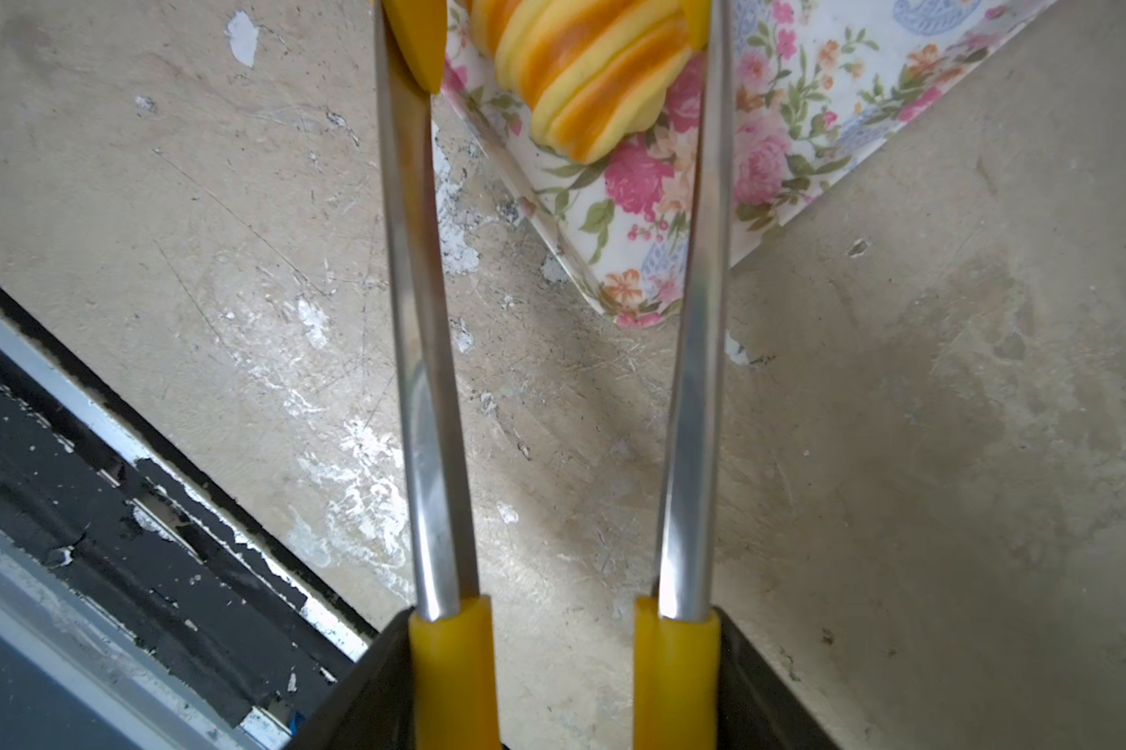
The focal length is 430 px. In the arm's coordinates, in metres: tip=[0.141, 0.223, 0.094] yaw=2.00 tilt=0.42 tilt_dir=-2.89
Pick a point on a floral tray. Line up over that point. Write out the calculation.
Floral tray: pixel (844, 68)
Going straight down, the gripper lands at: (542, 502)
Gap right in the image ≈ 0.121 m
Gap up in the image ≈ 0.167 m
Image right, in the arm's axes = (cos(yaw), sin(yaw)) = (cos(2.00), sin(2.00)) = (-0.416, 0.909)
Image up, in the arm's axes = (-sin(yaw), cos(yaw)) = (-0.909, -0.416)
Move = gap right × image right + gap up × image up = 0.121 × (-0.416, 0.909) + 0.167 × (-0.909, -0.416) = (-0.202, 0.041) m
Goal = tip + move = (0.141, 0.223) + (-0.202, 0.041) = (-0.061, 0.264) m
Length of the move = √((-0.202)² + 0.041²) = 0.206 m
Lined up before moving (within 0.02 m)? 0.206 ≥ 0.02, so no
